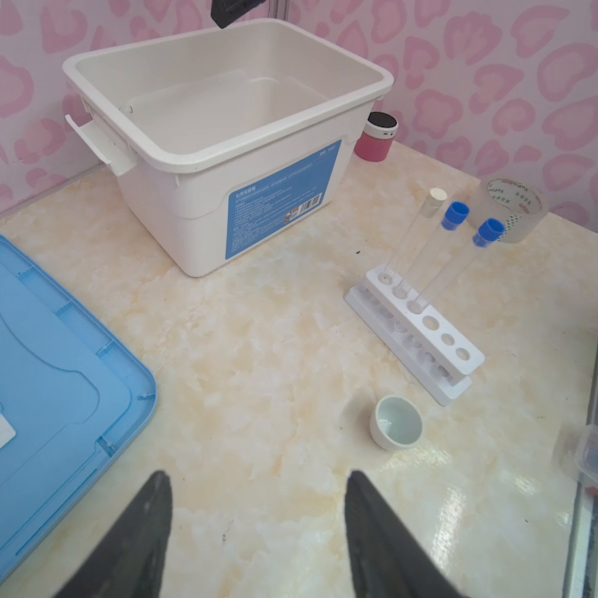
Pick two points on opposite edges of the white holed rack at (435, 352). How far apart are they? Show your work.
Physical span ≈ 6.3 cm
Edges: (394, 353), (436, 310)
Span in pixels = √((436 − 394)² + (353 − 310)²) = 60 px
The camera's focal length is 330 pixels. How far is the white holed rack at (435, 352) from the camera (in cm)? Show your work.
Depth = focal length × physical span / span in pixels = 330 × 6.3 / 60 = 34.6 cm
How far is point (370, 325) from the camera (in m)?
0.402
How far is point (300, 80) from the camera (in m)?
0.502
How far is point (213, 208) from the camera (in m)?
0.339
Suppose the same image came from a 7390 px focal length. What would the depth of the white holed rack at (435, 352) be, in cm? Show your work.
Depth = focal length × physical span / span in pixels = 7390 × 6.3 / 60 = 776.0 cm
